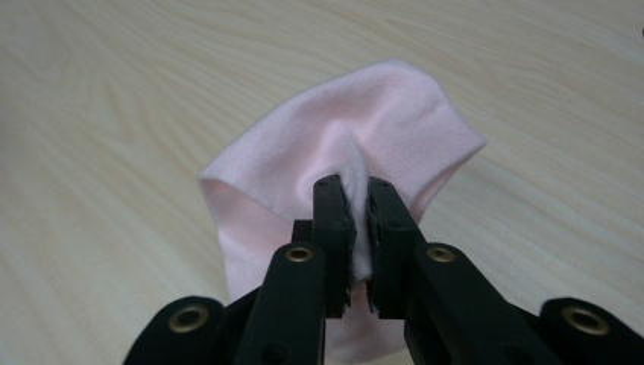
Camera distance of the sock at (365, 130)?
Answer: The depth is 10.5 cm.
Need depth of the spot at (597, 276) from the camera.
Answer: 16.0 cm or so.
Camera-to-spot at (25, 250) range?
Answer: It's about 20.8 cm away.
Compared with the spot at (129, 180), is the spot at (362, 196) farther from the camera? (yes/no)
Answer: No
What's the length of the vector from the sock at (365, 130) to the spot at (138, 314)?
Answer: Somewhere around 16.5 cm.
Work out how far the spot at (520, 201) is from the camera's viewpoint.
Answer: Maybe 18.0 cm.
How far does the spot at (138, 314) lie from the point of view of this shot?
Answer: It's roughly 18.2 cm from the lens.
